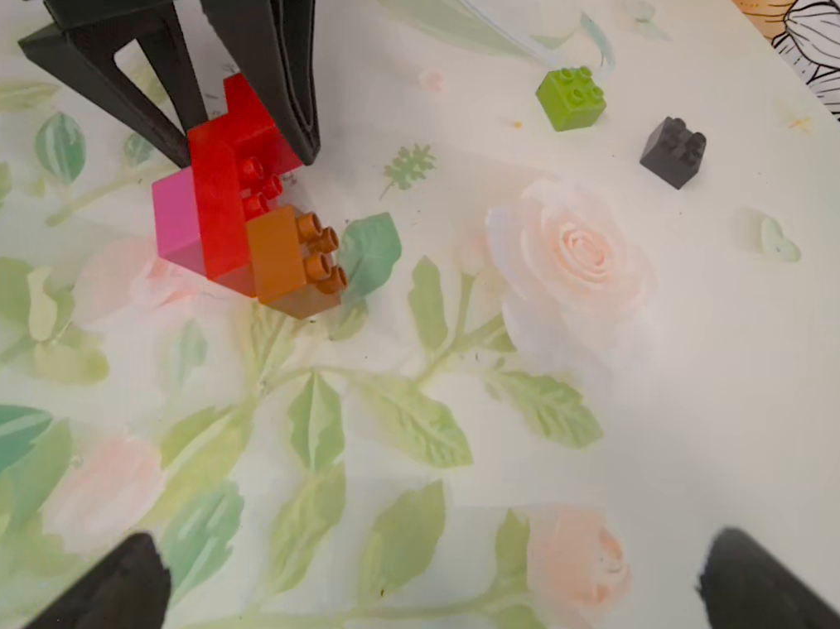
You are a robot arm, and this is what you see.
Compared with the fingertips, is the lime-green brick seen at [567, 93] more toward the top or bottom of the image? top
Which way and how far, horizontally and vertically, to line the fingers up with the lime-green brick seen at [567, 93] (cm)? right: 8.1 centimetres and up: 0.5 centimetres
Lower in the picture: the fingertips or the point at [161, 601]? the point at [161, 601]
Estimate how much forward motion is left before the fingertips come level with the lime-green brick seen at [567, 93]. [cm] 28.9 centimetres
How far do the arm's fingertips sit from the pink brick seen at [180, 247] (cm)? 15.1 centimetres
